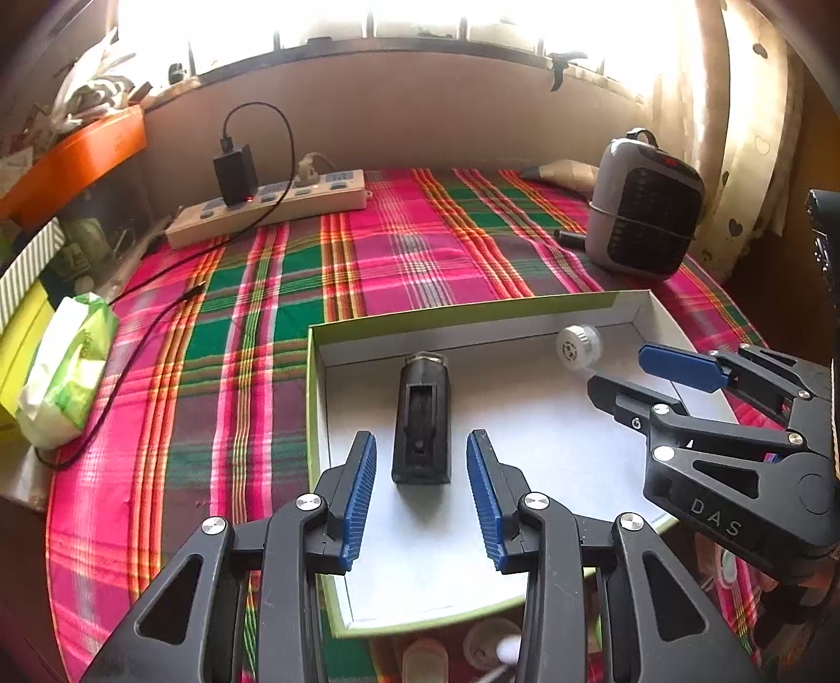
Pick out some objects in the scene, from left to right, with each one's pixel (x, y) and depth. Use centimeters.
black power adapter: [238, 181]; 28.9 cm
white plug: [307, 174]; 32.2 cm
white power strip: [337, 192]; 31.3 cm
black plastic device: [421, 453]; 13.8 cm
shallow white box: [422, 562]; 12.3 cm
white plastic cap: [578, 347]; 17.8 cm
gray portable heater: [645, 204]; 20.8 cm

